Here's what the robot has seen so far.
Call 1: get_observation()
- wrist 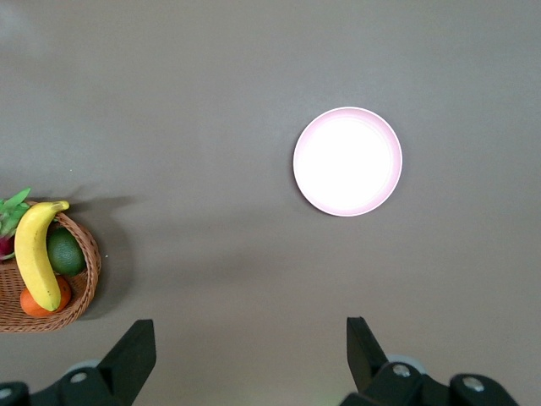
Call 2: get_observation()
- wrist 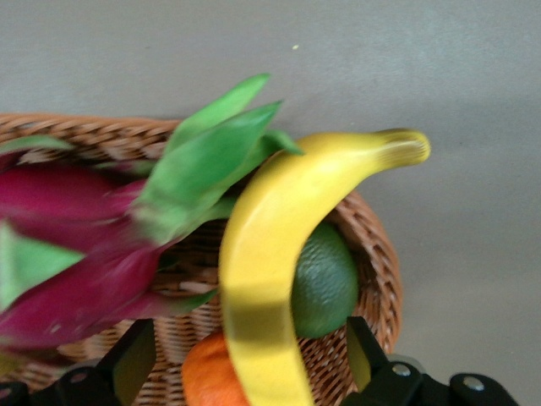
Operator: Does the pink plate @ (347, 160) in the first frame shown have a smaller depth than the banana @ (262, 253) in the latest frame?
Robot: No
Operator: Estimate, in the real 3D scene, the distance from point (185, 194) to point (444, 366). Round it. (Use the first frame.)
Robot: 62 centimeters
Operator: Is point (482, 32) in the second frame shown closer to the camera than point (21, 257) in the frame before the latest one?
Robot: Yes
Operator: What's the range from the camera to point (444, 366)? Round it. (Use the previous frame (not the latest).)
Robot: 66 centimeters
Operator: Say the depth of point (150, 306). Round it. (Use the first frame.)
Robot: 66 centimeters
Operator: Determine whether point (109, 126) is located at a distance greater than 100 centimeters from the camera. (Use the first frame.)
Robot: No
